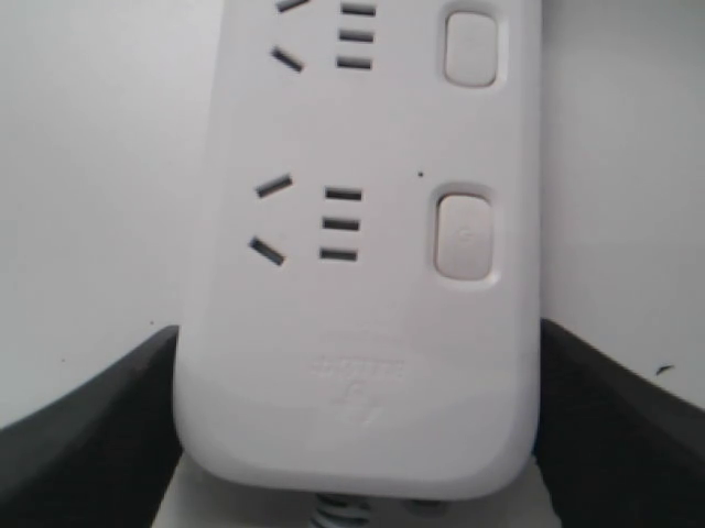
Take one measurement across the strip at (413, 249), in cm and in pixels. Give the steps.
Actual size: about 6.6 cm
Opposite edges: (213, 248), (538, 250)
Size in the image = sqrt((538 - 213)^2 + (250 - 248)^2) = 325 px
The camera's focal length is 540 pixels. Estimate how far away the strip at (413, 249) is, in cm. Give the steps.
Depth = focal length * actual size / size in the image = 540 * 6.6 / 325 = 11.0 cm
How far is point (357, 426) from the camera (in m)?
0.100
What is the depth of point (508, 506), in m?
0.130
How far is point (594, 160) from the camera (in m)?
0.148
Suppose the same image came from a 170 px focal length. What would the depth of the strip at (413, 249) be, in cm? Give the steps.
Depth = focal length * actual size / size in the image = 170 * 6.6 / 325 = 3.5 cm
